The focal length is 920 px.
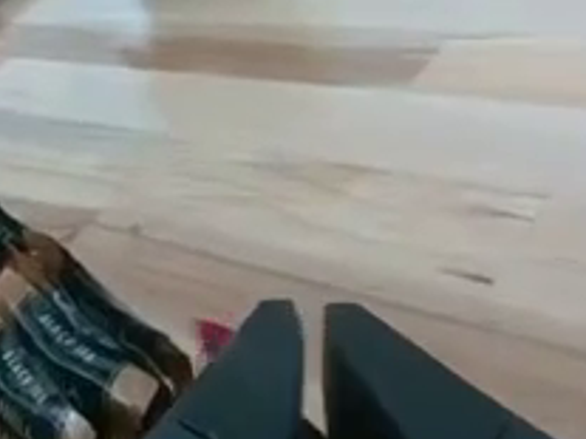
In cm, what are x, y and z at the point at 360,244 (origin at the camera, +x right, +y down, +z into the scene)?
(2.1, 0.8, 29.2)

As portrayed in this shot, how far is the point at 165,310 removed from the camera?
29.9cm

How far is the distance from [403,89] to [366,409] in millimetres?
279

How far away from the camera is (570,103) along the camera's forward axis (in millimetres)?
313

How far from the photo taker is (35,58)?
1.663 ft

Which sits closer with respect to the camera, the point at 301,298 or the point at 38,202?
the point at 301,298

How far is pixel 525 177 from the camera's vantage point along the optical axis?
291 millimetres

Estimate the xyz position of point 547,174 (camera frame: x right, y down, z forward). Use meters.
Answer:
(0.077, -0.014, 0.289)

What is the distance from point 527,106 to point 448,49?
2.21 inches

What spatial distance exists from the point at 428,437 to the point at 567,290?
0.617 ft

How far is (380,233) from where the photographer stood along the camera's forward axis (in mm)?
293

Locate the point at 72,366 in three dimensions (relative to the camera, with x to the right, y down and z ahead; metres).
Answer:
(-0.044, 0.029, 0.182)

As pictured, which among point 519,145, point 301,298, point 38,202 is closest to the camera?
point 301,298

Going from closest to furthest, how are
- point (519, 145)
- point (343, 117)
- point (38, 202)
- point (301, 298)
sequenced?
point (301, 298), point (519, 145), point (343, 117), point (38, 202)

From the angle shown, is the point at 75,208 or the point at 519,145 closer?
the point at 519,145

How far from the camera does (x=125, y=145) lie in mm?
393

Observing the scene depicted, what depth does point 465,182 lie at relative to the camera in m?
0.299

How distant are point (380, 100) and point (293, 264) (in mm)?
89

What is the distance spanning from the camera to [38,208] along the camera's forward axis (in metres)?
0.377

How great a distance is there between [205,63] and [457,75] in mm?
132

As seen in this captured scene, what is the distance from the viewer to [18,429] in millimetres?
184

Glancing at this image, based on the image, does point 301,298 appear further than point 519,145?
No

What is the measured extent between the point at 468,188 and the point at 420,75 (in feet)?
0.249
